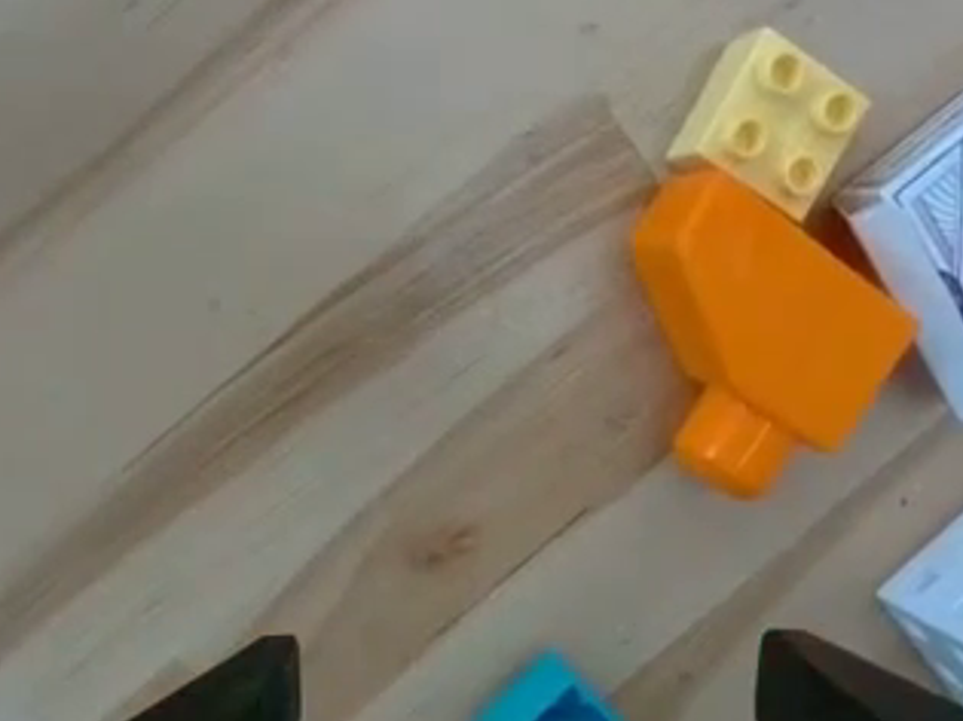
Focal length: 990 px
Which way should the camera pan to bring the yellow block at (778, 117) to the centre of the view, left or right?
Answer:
right
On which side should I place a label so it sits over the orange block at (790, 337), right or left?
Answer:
right
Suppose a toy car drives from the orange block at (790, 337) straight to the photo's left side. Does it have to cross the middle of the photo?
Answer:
yes
